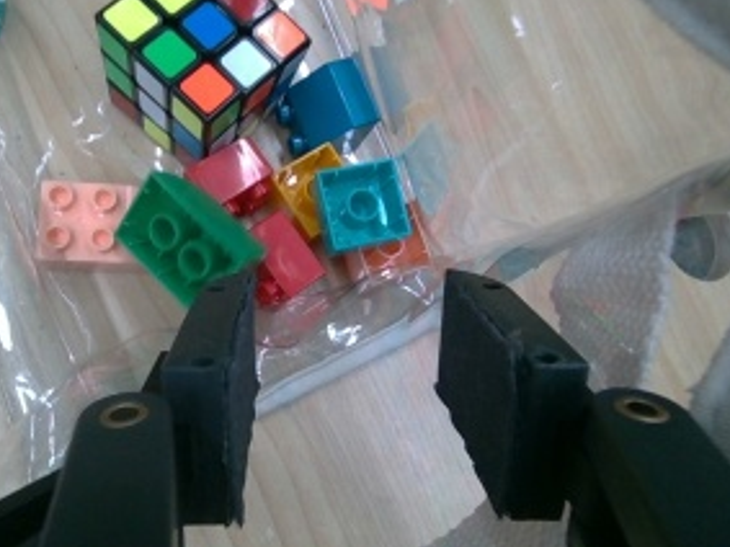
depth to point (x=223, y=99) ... 0.194 metres.
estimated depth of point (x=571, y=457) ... 0.075 metres.
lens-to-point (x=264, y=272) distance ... 0.216 metres.
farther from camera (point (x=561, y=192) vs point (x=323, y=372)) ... Point (x=561, y=192).
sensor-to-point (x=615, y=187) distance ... 0.326 metres.
